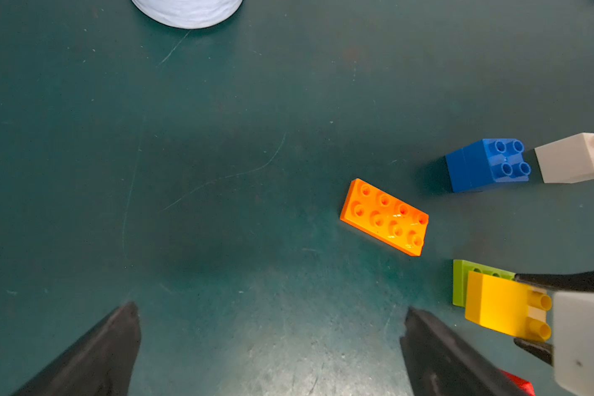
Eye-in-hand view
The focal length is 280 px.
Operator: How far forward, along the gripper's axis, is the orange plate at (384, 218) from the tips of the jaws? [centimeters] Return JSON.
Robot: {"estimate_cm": 10.7}
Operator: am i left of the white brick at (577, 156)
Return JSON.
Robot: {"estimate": true}
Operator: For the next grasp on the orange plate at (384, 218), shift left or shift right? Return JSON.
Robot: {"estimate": "right"}
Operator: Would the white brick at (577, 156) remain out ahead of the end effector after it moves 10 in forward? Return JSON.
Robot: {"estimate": false}
